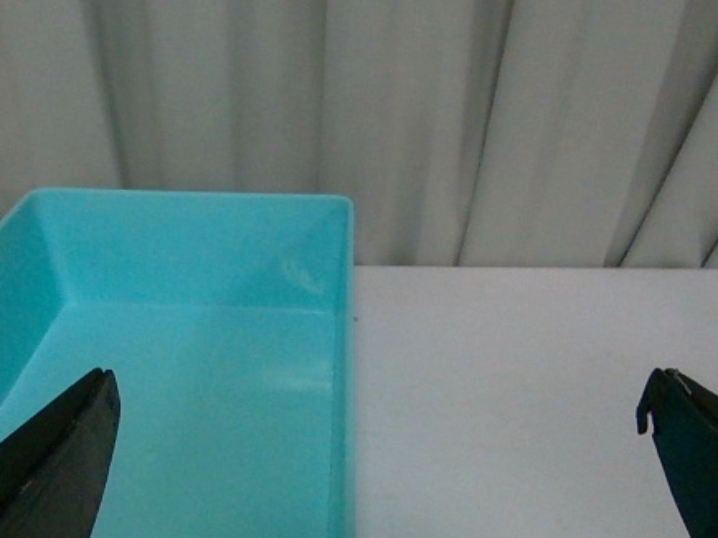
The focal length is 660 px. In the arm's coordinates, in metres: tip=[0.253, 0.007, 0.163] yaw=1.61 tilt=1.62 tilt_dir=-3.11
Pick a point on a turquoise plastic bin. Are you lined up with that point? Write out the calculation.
Turquoise plastic bin: at (208, 296)
Spot straight below the gripper: below the image
Offset right in the image: about -0.084 m
Offset up in the image: about 0.362 m
Image right, in the arm's axes = (cos(yaw), sin(yaw)) = (cos(1.61), sin(1.61)) = (-0.039, 0.999)
Image up, in the arm's axes = (-sin(yaw), cos(yaw)) = (-0.999, -0.039)
Move = offset right * image right + offset up * image up = -0.084 * (-0.039, 0.999) + 0.362 * (-0.999, -0.039) = (-0.358, -0.098) m
Goal = tip + move = (0.253, 0.007) + (-0.358, -0.098) = (-0.105, -0.091) m
Distance to move = sqrt((-0.358)^2 + (-0.098)^2) = 0.371 m
Lined up (within 0.02 m)? 0.371 >= 0.02, so no
